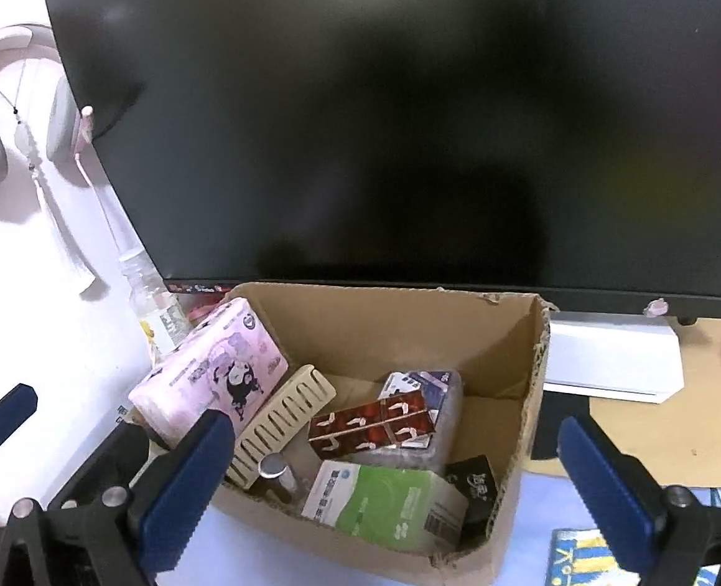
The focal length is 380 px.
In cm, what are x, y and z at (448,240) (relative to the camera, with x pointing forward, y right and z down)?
(22.2, 5.2, -3.2)

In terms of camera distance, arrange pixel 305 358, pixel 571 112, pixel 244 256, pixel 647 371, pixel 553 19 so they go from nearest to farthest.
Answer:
pixel 553 19 → pixel 571 112 → pixel 647 371 → pixel 244 256 → pixel 305 358

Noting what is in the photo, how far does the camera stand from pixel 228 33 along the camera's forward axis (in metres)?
0.18

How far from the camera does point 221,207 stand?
10.74 inches

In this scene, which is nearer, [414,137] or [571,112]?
[571,112]

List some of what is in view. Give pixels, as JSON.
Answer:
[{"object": "plastic-wrapped packet", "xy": [423, 388]}]

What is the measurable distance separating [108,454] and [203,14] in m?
0.23

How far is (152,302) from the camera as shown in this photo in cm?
37.7

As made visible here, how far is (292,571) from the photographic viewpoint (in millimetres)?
200

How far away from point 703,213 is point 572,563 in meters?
0.21

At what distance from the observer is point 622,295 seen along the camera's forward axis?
19.4 centimetres

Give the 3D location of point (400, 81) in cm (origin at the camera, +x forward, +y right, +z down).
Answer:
(16.9, 1.8, -10.5)

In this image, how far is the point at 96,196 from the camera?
392mm

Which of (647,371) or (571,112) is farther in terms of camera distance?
(647,371)

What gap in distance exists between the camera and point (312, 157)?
218 millimetres

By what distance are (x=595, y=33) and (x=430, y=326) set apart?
19.9 centimetres

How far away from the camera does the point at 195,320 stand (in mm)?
478

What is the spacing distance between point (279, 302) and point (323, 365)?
0.07 metres
